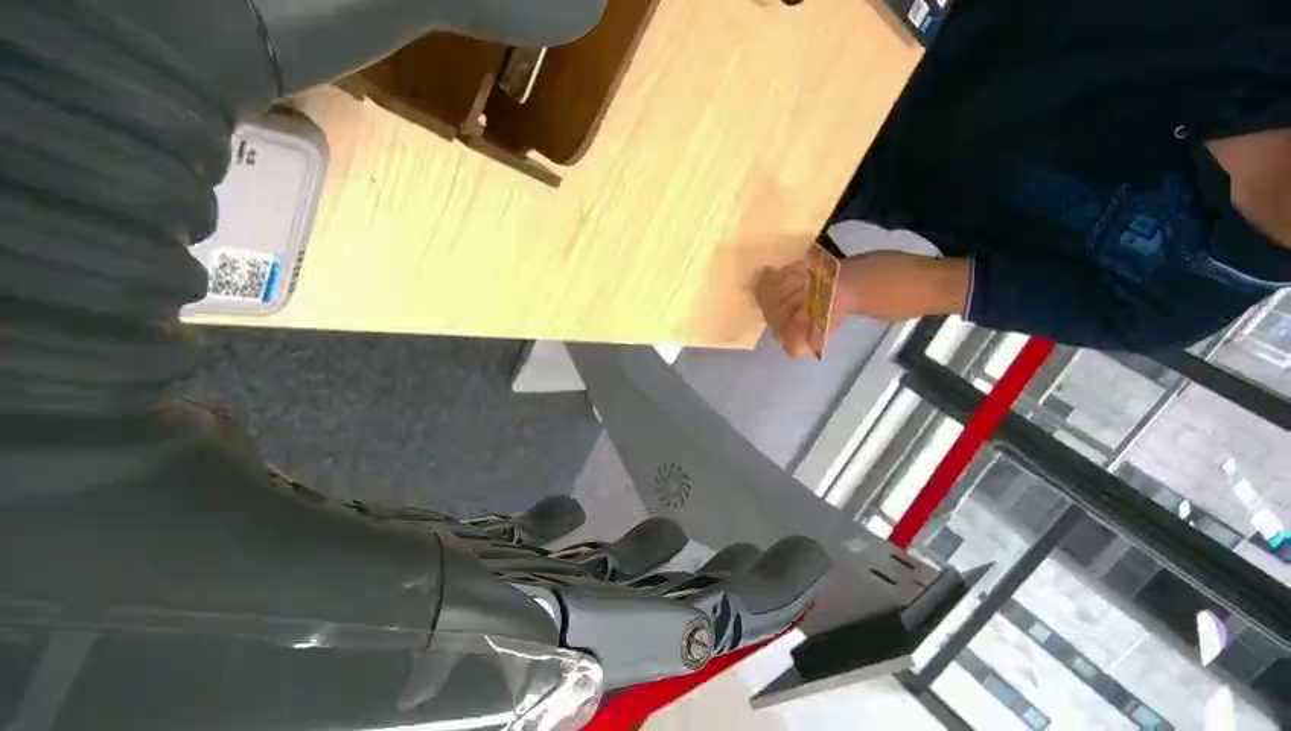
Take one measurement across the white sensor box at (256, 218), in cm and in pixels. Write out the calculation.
Physical size ≈ 8.4 cm
Opposite edges: (230, 314), (286, 114)
Size in the image = √((286 - 230)² + (314 - 114)²) = 208 px
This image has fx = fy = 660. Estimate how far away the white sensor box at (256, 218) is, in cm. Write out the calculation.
Distance from the camera = focal length · physical size / size in the image = 660 · 8.4 / 208 = 26.7 cm
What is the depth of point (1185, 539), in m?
2.626
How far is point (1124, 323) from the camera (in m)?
0.687
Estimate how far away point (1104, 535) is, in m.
3.133
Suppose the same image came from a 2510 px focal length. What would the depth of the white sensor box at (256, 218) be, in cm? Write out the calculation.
Distance from the camera = focal length · physical size / size in the image = 2510 · 8.4 / 208 = 101.4 cm
